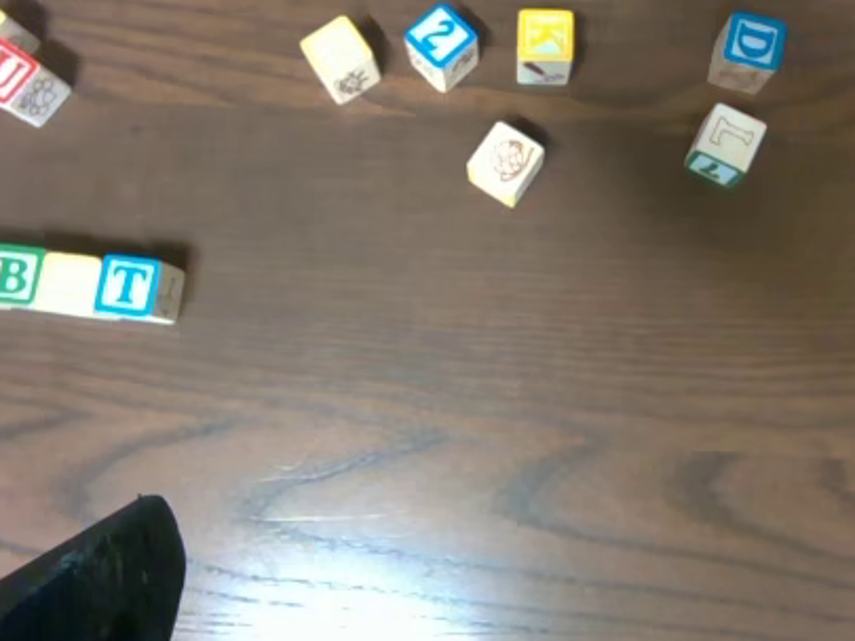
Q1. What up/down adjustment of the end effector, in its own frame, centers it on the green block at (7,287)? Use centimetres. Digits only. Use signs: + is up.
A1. -7.3

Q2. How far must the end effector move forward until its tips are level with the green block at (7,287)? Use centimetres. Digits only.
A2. 24.2

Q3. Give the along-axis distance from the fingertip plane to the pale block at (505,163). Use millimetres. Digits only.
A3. 285

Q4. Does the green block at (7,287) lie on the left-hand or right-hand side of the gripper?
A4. left

